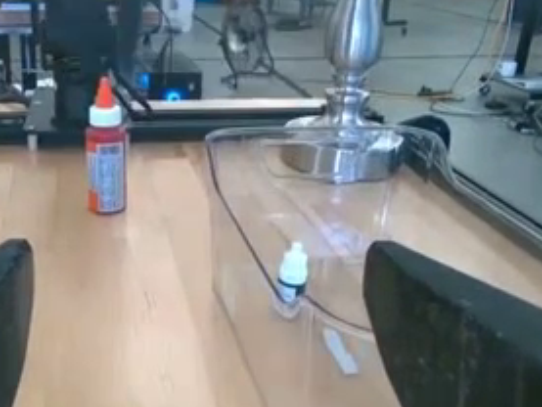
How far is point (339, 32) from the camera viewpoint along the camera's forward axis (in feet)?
2.208

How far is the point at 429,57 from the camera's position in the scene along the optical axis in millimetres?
4452

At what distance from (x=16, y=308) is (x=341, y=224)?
1.611 ft

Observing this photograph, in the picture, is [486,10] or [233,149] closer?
[233,149]

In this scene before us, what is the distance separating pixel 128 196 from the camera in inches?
22.98

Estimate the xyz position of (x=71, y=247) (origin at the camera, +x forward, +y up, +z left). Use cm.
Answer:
(48.5, -3.5, 15.8)

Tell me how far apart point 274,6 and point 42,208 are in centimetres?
388.3

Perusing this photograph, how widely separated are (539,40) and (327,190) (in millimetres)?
4298

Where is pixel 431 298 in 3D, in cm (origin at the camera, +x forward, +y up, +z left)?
(9.3, -1.3, -2.1)

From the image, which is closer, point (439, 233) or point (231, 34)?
point (439, 233)

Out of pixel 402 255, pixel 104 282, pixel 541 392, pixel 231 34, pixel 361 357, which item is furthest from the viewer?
pixel 231 34

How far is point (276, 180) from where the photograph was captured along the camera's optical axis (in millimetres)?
648

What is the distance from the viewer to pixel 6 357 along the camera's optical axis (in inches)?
3.34

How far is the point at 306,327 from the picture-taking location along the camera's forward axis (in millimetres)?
420

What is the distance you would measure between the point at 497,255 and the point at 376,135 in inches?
7.28

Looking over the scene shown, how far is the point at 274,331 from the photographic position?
1.356ft

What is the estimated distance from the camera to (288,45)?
160.11 inches

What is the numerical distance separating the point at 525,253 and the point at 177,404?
32.8 centimetres

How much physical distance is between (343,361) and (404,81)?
4015 mm

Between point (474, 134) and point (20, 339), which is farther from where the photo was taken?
point (474, 134)

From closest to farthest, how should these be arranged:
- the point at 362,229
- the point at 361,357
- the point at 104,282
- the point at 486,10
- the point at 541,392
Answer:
the point at 541,392 < the point at 361,357 < the point at 104,282 < the point at 362,229 < the point at 486,10

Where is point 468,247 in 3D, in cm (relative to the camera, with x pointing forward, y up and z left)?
(55.1, -3.4, -15.3)

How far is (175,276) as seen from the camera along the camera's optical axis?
46.2 centimetres
